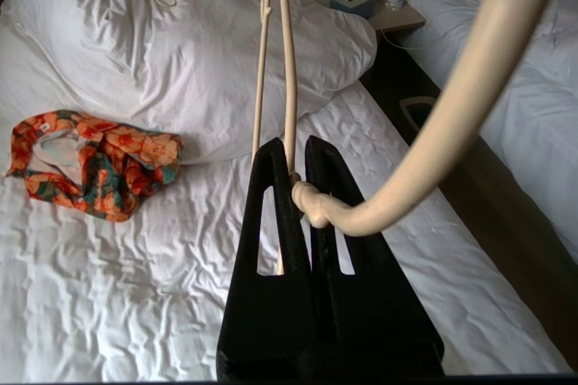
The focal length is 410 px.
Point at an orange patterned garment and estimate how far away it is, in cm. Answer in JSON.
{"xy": [126, 157], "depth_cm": 94.4}
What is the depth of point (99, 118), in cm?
101.8
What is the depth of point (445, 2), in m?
1.656
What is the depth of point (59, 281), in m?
0.851
